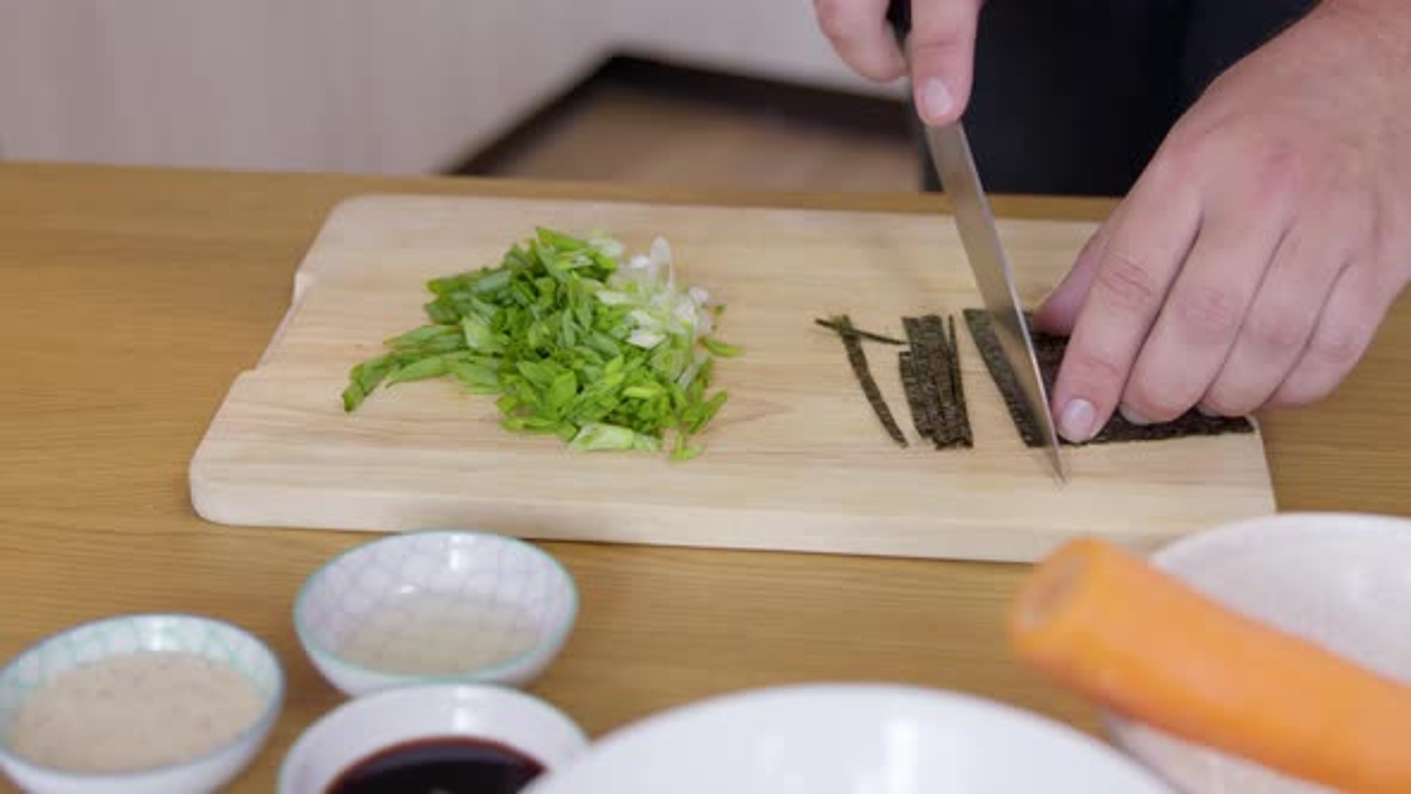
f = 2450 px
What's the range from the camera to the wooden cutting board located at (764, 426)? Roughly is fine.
0.86 m

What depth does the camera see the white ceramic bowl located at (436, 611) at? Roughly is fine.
0.75 m

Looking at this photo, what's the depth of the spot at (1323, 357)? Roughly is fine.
0.84 m

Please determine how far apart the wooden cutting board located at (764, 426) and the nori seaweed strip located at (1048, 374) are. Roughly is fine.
0.11 m

